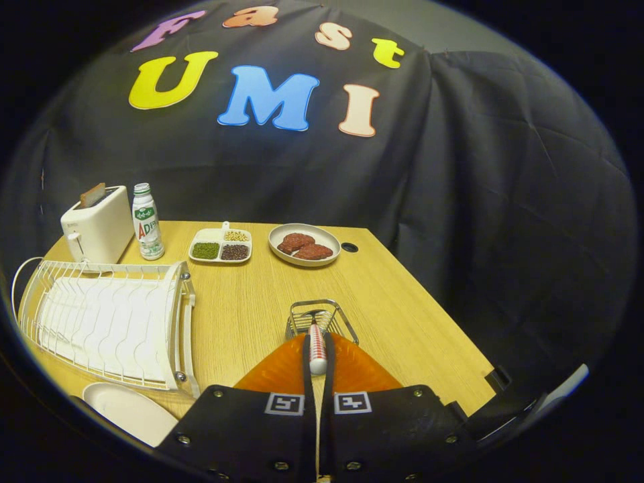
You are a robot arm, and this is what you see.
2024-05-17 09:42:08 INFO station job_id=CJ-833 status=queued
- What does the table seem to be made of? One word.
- Wood
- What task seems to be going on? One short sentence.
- The gripper seems to be handling a slim red-and-white object at a small wire basket on the table.
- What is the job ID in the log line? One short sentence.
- The job ID is CJ-833.
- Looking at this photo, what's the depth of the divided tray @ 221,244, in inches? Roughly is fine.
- Its depth is about 21 inches.
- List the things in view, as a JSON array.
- ["toaster", "bread", "bottle", "dish rack", "white plate", "divided tray", "round dish with brown patties", "wire basket", "gripper", "table", "black curtain", "colourful letters"]
